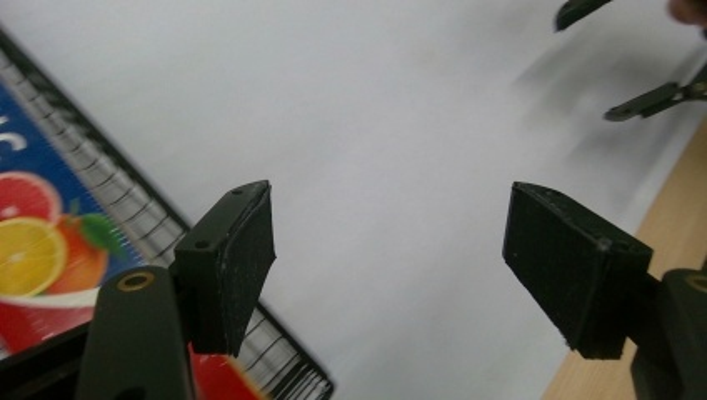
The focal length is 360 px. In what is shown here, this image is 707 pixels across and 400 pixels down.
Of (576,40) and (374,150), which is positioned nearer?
(374,150)

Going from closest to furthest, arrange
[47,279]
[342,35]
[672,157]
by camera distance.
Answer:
[47,279] < [342,35] < [672,157]

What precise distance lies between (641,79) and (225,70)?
35.8 centimetres

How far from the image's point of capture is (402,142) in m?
0.256

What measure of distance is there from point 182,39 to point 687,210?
435mm

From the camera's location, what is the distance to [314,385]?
0.648ft

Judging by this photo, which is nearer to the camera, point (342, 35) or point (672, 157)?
point (342, 35)

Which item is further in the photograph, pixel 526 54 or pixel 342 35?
pixel 526 54

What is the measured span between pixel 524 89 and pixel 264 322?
26.5cm

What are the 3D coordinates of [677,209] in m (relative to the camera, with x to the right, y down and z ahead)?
(0.285, 0.008, 0.315)

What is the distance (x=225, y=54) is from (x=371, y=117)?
0.109 meters

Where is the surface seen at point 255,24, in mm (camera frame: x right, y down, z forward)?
(-71, -127, 260)

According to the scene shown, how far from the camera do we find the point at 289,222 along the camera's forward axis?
0.224 m

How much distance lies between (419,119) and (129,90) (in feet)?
0.636

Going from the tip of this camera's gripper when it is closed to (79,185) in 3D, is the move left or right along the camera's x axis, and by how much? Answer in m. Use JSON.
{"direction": "left", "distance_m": 0.122}

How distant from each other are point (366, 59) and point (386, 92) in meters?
0.031

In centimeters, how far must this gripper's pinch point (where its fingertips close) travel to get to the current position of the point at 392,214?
12.8

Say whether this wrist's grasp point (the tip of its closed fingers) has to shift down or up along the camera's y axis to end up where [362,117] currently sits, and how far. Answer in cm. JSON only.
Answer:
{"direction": "up", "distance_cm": 6.0}

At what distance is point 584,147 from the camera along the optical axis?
0.290 metres

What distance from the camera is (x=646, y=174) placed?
0.295 metres

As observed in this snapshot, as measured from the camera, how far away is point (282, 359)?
199 millimetres

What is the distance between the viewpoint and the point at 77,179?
14.7 cm

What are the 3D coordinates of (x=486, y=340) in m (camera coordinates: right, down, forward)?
(0.083, 0.089, 0.227)

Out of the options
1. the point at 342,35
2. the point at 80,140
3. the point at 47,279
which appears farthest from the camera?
the point at 342,35

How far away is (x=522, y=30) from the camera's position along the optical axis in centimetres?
31.6

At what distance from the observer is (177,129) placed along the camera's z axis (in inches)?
8.89

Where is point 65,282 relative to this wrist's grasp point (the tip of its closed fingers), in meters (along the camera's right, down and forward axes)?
(-0.118, 0.029, 0.023)
